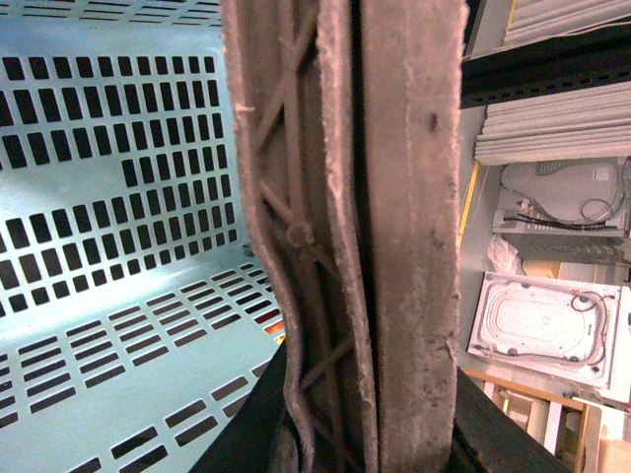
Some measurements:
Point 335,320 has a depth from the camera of 7.1 cm.
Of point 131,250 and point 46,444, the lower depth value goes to point 46,444.
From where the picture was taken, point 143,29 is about 26.5 cm away.
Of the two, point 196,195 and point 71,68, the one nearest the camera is point 71,68.
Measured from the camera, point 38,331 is 29.1 cm away.
